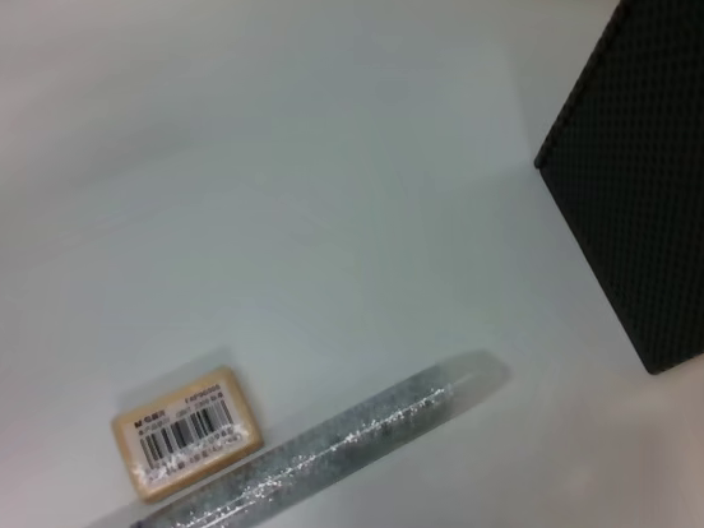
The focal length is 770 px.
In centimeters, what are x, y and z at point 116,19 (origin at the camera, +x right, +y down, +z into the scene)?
(-7.4, -7.7, 24.5)

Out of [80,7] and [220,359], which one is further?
[80,7]

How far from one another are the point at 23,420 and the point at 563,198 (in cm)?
15.9

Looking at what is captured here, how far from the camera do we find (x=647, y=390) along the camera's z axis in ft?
0.687

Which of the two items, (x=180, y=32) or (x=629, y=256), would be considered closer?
(x=629, y=256)

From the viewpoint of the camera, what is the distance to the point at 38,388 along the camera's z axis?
20.7 cm

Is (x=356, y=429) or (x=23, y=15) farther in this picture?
(x=23, y=15)

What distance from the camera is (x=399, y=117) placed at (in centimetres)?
23.6

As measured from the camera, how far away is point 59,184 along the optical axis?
22.6cm

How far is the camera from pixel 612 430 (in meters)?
0.206

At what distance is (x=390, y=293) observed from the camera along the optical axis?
217 mm

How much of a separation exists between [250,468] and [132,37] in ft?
0.454

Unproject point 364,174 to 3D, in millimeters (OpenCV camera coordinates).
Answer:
(4, -27, 229)

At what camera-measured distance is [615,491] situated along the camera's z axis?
0.658 feet

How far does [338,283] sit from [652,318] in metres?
0.083

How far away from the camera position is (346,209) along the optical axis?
22.5 centimetres

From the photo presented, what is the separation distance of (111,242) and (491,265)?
0.108m

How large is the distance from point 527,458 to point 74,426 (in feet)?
0.388

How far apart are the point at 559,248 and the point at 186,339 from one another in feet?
0.356

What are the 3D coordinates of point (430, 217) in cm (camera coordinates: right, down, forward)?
(2.3, -1.4, 22.5)

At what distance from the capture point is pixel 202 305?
21.5cm
